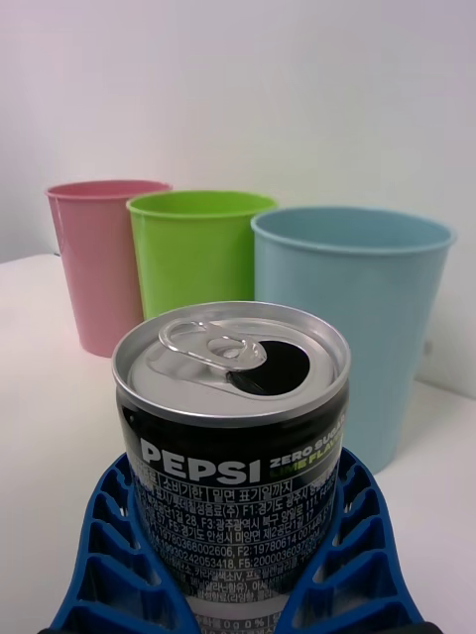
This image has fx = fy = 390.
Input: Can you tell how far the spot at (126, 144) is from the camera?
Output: ~67.2 cm
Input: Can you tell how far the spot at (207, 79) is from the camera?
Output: ~53.5 cm
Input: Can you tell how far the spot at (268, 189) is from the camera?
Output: ~53.9 cm
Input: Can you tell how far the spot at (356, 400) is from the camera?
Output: ~31.6 cm
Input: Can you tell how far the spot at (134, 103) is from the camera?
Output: ~62.7 cm
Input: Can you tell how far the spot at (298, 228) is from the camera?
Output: ~39.4 cm
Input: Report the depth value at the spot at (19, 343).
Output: ~58.3 cm
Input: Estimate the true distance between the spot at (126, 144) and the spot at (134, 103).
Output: ~6.9 cm
